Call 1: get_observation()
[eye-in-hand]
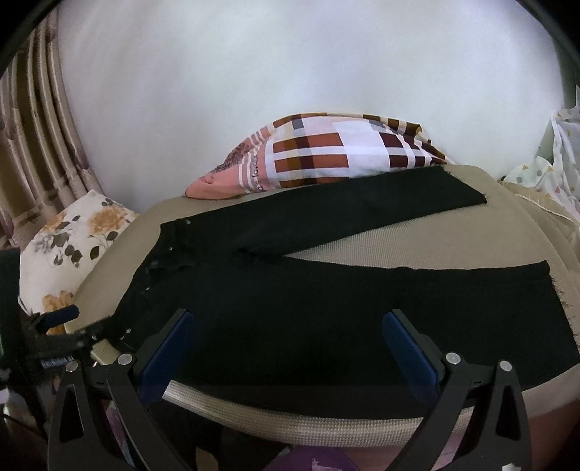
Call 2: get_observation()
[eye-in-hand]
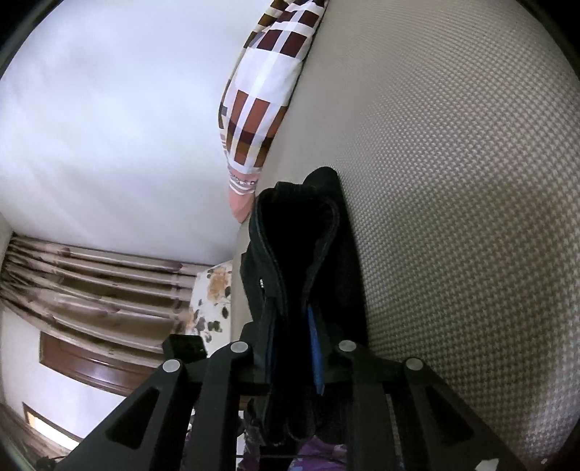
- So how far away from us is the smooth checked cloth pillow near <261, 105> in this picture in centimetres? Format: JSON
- {"value_cm": 39.3}
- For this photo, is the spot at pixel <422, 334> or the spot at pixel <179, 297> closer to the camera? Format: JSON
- {"value": "spot at pixel <422, 334>"}
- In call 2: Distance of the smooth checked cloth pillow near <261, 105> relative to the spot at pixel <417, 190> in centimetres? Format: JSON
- {"value_cm": 41.0}
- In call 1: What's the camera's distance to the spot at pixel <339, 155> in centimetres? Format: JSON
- {"value_cm": 48.2}
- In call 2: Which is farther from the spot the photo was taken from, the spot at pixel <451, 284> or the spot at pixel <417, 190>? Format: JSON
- {"value": "spot at pixel <417, 190>"}
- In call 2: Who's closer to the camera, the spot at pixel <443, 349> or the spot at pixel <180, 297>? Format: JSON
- {"value": "spot at pixel <443, 349>"}
